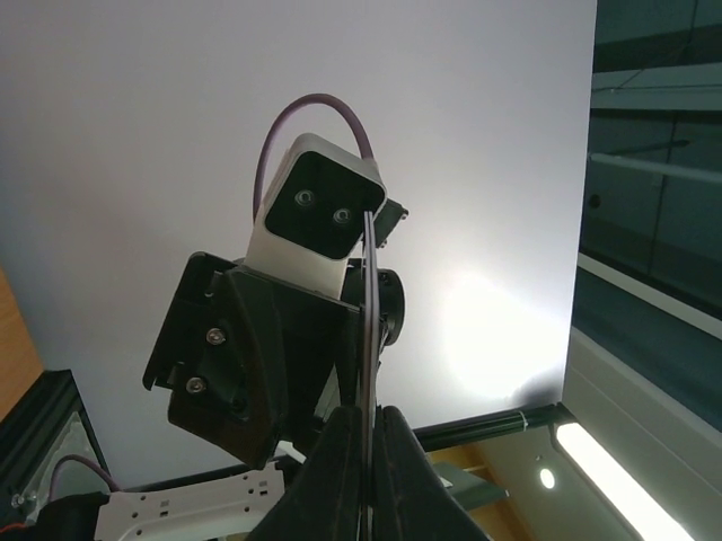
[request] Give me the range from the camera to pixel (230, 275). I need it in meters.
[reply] 0.170
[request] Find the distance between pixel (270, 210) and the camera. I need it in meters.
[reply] 0.182
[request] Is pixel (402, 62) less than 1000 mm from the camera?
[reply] yep
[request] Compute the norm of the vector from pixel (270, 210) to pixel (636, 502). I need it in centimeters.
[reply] 84.7
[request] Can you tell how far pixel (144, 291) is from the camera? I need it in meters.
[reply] 0.708
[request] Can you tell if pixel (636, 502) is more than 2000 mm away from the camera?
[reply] nope
